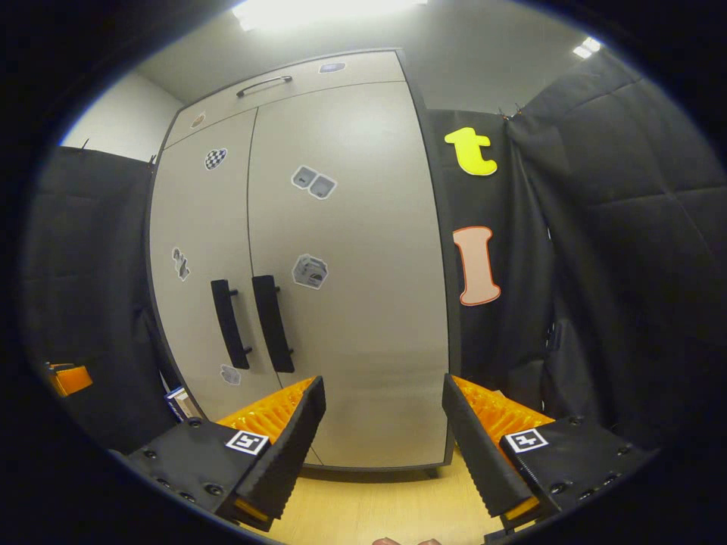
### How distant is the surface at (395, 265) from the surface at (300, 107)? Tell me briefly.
Straight line: 32.5 cm.

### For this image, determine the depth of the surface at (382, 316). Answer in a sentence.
The depth is 29.5 cm.

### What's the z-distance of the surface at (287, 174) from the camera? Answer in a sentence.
It's 30.1 cm away.

